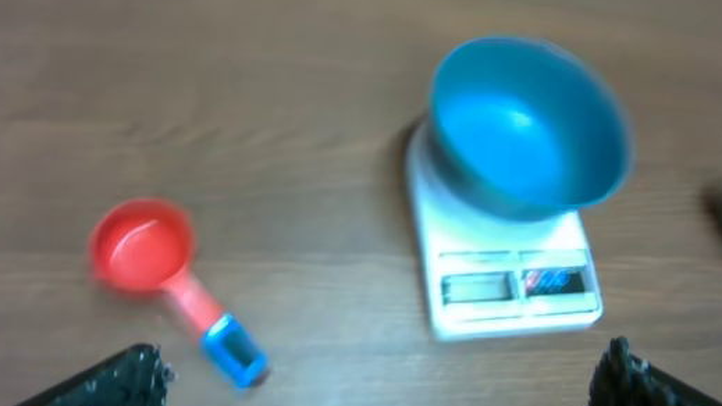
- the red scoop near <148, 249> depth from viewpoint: 33.3 cm
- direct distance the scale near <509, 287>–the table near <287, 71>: 29.4 cm
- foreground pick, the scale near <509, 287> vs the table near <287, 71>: the scale
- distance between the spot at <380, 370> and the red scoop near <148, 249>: 19.0 cm
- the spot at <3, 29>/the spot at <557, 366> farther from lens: the spot at <3, 29>
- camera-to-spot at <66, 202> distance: 34.9 cm
